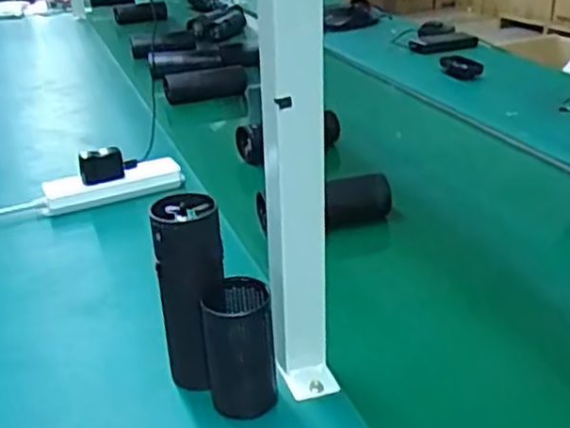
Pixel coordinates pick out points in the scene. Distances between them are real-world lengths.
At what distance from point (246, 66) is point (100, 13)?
1107 mm

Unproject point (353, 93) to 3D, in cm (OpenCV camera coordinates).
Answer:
(12.8, -22.4, 133.3)

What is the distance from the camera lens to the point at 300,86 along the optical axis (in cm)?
51.0

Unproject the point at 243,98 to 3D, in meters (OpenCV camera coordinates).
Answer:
(-0.083, -0.232, 1.430)

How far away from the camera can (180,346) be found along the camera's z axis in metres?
0.60

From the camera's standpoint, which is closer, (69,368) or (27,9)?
(69,368)

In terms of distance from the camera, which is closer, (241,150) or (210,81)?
(241,150)

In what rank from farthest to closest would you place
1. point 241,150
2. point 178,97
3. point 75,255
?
point 178,97
point 241,150
point 75,255

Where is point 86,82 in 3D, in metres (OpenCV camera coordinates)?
(-0.426, -0.282, 1.512)

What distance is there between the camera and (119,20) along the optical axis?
88.48 inches

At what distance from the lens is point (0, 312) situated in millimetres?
744

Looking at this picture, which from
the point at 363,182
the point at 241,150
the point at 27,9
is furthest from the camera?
the point at 27,9

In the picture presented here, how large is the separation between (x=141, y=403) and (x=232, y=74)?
0.92 meters

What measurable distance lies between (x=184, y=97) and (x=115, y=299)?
736 millimetres

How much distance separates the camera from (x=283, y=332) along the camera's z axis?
609 mm

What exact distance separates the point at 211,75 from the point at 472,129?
510 millimetres

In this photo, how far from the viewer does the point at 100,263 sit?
2.666 ft

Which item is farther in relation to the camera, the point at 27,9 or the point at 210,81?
the point at 27,9

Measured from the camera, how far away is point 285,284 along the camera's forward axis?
1.928 ft

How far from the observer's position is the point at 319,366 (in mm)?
624

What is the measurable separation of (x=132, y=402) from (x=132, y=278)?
219 mm

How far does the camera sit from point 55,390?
2.029 ft

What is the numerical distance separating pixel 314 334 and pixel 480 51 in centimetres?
123.2
